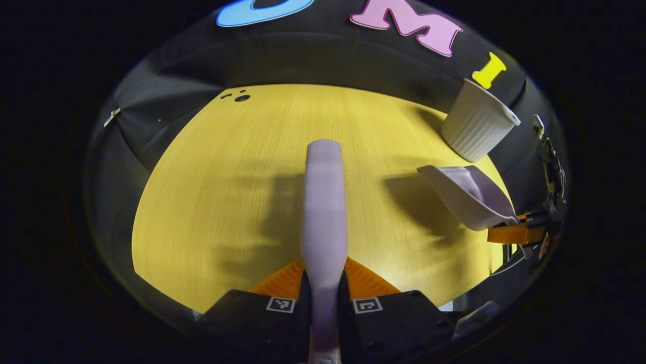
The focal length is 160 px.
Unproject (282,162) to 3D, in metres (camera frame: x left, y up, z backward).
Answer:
(0.068, 0.043, -0.268)

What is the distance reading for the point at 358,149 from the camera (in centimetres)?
30.5

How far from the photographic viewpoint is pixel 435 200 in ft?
0.823

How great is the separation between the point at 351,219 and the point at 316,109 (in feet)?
1.062

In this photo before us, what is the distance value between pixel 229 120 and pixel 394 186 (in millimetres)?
418

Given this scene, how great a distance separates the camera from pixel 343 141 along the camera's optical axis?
0.315 m

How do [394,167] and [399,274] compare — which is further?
[394,167]

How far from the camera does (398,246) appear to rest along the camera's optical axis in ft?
0.655

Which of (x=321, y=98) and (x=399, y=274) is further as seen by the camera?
(x=321, y=98)

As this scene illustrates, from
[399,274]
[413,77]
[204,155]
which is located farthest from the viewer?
[413,77]

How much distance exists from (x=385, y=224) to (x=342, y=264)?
0.140 metres

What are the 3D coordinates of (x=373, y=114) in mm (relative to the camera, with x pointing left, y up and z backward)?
(-143, 226, -400)

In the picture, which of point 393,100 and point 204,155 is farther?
point 393,100

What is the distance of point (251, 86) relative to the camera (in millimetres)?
474

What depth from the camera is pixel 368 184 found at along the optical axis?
25.8 centimetres

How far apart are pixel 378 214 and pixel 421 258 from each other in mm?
110

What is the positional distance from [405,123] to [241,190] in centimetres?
45.7

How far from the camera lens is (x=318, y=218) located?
0.371ft

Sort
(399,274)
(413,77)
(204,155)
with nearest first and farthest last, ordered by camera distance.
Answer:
(399,274) → (204,155) → (413,77)

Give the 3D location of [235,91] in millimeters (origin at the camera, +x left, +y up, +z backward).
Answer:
(329, 403, -451)

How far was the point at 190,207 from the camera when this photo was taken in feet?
0.652

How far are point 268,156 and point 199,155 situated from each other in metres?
0.163

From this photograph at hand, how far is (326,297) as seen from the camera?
0.284 ft
